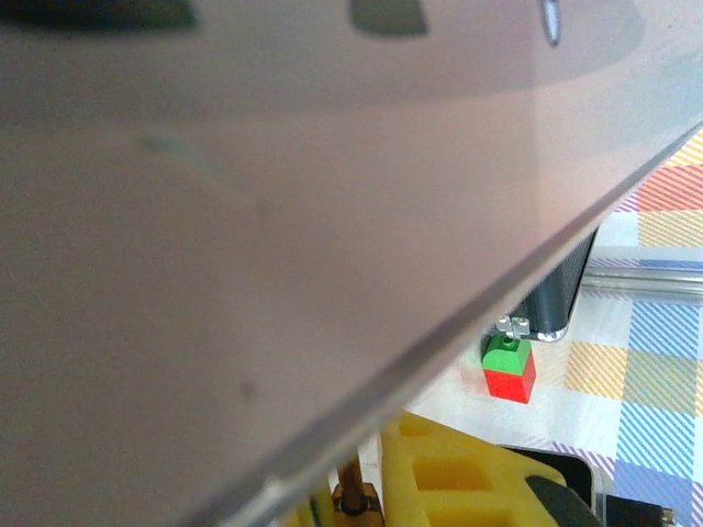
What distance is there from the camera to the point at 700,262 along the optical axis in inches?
25.90

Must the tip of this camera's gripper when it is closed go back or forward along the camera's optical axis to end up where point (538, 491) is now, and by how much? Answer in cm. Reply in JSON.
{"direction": "back", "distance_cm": 3.5}

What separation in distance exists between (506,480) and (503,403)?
0.391 meters

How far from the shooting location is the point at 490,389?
1.219 feet

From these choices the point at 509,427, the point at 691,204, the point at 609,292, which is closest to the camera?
the point at 509,427

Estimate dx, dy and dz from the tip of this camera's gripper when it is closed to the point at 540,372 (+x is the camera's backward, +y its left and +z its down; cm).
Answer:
(-44.0, -24.2, 9.9)

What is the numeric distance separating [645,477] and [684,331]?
0.771 ft

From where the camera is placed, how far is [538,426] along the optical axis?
545mm

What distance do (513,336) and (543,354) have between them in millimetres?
289

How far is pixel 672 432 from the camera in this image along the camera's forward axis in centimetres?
60.9

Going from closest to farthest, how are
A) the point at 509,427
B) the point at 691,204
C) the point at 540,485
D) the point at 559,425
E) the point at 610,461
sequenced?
the point at 540,485 → the point at 509,427 → the point at 691,204 → the point at 610,461 → the point at 559,425

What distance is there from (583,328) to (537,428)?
28.5cm

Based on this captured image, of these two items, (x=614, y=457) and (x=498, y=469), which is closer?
(x=498, y=469)

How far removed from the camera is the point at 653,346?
2.225ft

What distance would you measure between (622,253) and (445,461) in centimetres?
77.0

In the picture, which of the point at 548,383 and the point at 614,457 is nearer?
the point at 548,383

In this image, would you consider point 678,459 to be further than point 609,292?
No

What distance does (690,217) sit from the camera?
1.942 feet

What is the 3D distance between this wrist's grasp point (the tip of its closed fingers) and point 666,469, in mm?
709

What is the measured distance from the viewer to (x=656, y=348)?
67.5 cm

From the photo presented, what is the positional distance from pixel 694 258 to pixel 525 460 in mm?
777

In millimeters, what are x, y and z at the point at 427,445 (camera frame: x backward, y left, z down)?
(-71, -14, 30)

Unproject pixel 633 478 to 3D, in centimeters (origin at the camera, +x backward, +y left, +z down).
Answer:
(-60.2, -40.6, 30.1)

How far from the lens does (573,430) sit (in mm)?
669

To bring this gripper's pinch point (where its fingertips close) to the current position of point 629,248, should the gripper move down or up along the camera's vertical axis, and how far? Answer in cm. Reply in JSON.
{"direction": "up", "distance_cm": 6.1}

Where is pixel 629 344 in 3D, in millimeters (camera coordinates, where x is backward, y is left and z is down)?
(-696, -464, 129)

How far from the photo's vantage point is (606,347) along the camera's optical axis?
71.1cm
